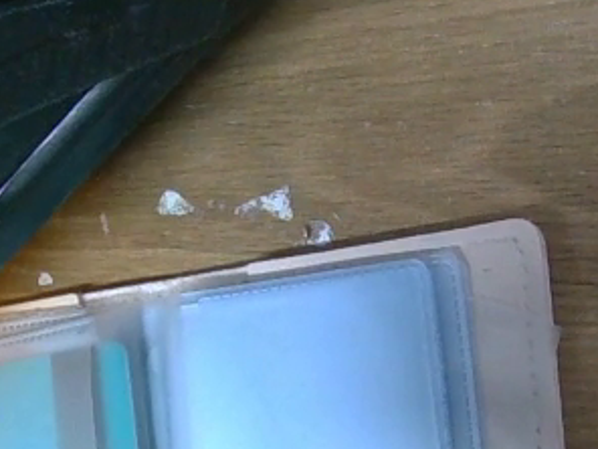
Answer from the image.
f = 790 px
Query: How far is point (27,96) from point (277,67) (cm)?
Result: 6.7 centimetres.
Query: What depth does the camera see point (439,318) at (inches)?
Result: 5.5 inches.
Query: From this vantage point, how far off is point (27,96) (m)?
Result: 0.106 metres.
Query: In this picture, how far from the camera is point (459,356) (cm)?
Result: 13.6 centimetres.
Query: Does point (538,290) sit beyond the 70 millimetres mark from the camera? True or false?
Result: True.
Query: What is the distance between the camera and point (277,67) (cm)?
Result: 16.4 centimetres.
